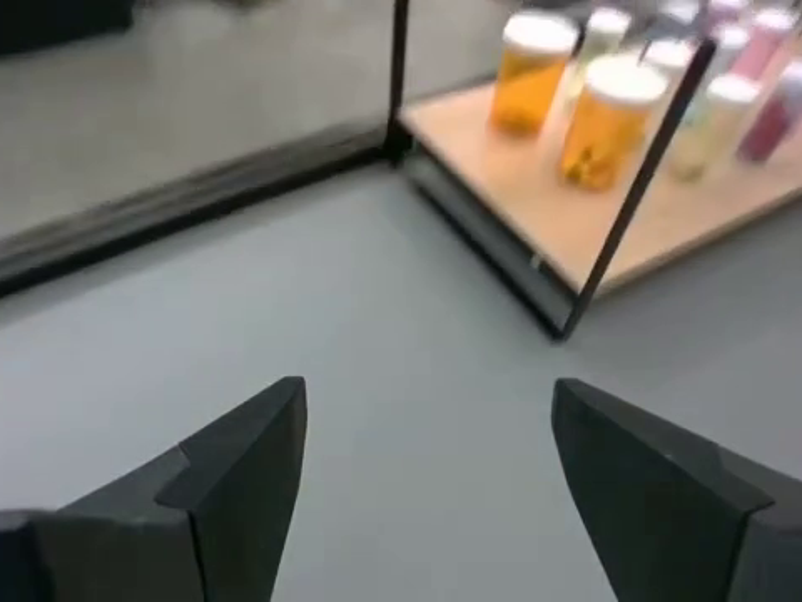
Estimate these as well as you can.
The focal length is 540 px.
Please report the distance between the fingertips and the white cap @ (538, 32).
I'd put it at 36.4 cm.
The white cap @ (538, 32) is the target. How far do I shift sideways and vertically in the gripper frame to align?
Go 10.0 cm right and 10.8 cm up.
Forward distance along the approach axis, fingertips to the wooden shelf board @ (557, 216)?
Roughly 28.2 cm ahead of the tips.
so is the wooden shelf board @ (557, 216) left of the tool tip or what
No
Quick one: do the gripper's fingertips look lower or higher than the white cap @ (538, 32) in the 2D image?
The gripper's fingertips are lower in the 2D image.
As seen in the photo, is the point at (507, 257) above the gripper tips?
Yes.
